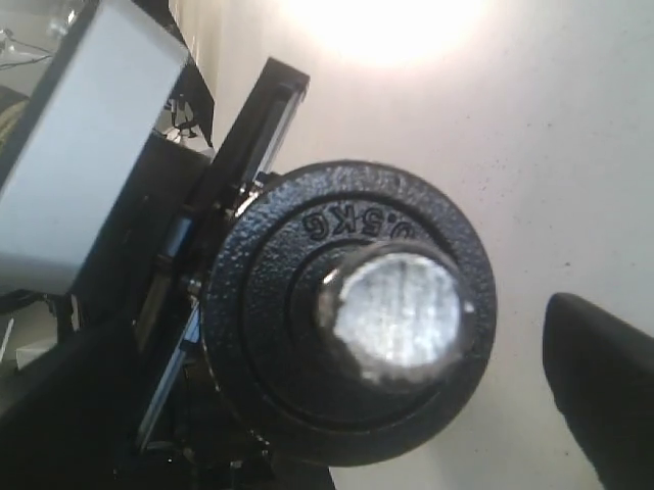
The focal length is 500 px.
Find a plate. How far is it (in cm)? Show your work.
Location: (276, 286)
Edge pixels: (269, 442), (430, 185)
Size in the image = sqrt((430 - 269)^2 + (442 - 185)^2) = 303 px
Real size: about 6.5 cm
Distance = focal length * real size / size in the image = 500 * 6.5 / 303 = 10.7 cm
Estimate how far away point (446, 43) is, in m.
0.274
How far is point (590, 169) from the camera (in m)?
0.187
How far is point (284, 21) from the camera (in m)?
0.552
